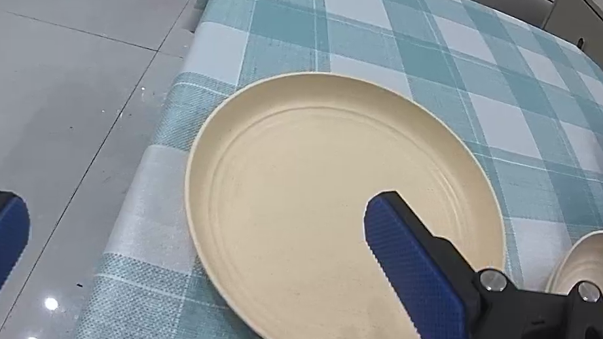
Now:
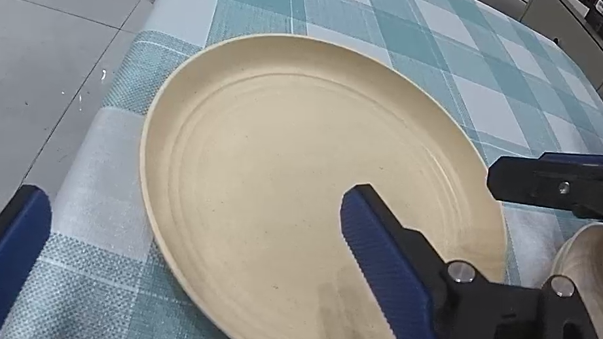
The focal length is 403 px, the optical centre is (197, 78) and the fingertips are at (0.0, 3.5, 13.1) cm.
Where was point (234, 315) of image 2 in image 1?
[263, 316]
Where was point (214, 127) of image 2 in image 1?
[247, 160]
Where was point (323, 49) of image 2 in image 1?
[345, 83]
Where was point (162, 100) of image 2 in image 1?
[202, 139]
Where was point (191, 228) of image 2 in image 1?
[229, 247]
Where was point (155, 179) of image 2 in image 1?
[198, 207]
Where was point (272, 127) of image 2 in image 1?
[298, 157]
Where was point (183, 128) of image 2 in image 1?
[221, 162]
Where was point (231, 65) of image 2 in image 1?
[262, 104]
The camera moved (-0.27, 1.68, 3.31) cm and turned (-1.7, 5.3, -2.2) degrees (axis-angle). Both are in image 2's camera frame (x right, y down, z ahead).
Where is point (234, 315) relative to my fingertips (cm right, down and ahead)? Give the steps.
Same point in image 1: (263, 316)
Lens distortion: too large to triangulate
Depth by eye: about 12.9 cm
Right of the camera: about 1.3 cm
Down from the camera: about 8.7 cm
Offset = (right, down, depth) - fingertips = (1.3, 8.7, 12.9) - (0.0, 3.5, 13.1) = (1.3, 5.2, -0.2) cm
Would the fingertips close on that exact spot? no
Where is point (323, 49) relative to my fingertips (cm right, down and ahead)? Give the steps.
Same point in image 1: (345, 83)
Lens distortion: small
Without the rotation = (345, 83) rotated by (1.7, -5.3, 2.2) degrees = (304, 76)
Parallax in y = 76 - 49 = 27 px
Pixels from centre = 76 - 78 = -2 px
Depth = (focal length * move down - pixels from centre * move ahead) / parallax = (403 * 1.68 - (-2) * 3.31) / 27 = (677.04 - (-6.62)) / 27 = 683.66 / 27 = 25.3 cm
Right of the camera: about 8.2 cm
Down from the camera: about -1.9 cm
Offset = (right, down, depth) - fingertips = (8.2, -1.9, 25.3) - (0.0, 3.5, 13.1) = (8.2, -5.4, 12.2) cm
Would the fingertips close on that exact spot? no
